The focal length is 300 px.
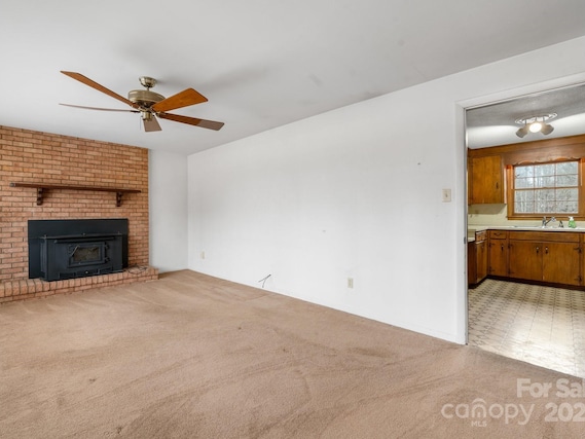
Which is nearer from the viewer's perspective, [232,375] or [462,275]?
[232,375]

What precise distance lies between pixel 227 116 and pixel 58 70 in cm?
164

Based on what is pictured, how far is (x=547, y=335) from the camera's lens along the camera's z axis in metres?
2.73

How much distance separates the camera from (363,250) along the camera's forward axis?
323 cm

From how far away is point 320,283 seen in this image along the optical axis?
144 inches

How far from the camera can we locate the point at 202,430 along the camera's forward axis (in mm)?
1576

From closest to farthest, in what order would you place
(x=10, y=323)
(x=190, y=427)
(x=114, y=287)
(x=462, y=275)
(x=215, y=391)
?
1. (x=190, y=427)
2. (x=215, y=391)
3. (x=462, y=275)
4. (x=10, y=323)
5. (x=114, y=287)

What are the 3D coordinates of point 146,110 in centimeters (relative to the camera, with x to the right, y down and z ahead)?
(-125, -93, 259)

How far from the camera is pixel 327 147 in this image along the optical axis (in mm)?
3537

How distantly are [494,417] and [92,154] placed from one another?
570 centimetres

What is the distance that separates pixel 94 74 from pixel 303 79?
1764mm

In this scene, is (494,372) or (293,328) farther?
(293,328)

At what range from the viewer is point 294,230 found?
3967 mm

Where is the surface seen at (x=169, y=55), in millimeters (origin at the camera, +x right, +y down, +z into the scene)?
(-914, -1221, 2249)

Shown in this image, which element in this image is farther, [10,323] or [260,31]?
[10,323]

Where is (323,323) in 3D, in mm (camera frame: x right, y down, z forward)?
(314, 1052, 3065)

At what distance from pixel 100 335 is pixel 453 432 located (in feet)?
9.40

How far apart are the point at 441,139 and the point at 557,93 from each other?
4.75 ft

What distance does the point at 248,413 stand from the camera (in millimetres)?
1699

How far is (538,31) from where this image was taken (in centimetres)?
197

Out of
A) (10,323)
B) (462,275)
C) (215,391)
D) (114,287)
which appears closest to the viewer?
(215,391)

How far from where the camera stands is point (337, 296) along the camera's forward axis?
11.4ft

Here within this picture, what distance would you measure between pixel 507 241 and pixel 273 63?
4.67m
